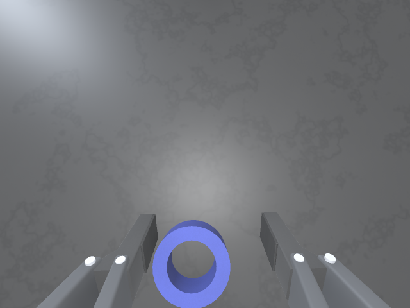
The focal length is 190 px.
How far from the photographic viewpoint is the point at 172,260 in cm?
14.3

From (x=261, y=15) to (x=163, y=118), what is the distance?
0.13m

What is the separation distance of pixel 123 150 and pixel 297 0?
0.653ft

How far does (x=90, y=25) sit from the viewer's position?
16.7 centimetres

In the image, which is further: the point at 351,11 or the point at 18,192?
the point at 351,11

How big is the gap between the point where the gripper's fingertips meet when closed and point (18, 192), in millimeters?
148

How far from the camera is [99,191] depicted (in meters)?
0.15

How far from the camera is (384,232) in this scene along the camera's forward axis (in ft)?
0.48

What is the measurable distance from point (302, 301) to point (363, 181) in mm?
117

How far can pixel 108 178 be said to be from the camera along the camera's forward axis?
15.0 centimetres

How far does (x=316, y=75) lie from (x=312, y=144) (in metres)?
0.06

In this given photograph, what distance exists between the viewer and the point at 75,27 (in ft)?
0.55

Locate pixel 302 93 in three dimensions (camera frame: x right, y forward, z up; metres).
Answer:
(0.081, 0.161, 0.050)

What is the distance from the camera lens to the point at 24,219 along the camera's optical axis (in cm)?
14.6

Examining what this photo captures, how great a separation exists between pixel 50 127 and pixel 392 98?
0.923 feet

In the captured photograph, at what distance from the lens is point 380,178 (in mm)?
152

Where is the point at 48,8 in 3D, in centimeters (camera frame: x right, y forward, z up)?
(-13.7, 16.9, 12.7)

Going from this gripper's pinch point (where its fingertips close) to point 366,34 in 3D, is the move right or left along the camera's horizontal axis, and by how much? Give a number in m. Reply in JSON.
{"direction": "right", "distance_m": 0.138}

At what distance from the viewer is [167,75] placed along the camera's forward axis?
0.16 m

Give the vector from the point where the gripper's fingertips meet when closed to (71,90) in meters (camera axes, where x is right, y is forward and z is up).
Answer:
(-0.113, 0.021, 0.104)

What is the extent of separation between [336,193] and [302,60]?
0.11 metres

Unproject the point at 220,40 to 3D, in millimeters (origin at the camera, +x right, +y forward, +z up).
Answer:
(13, 166, 97)
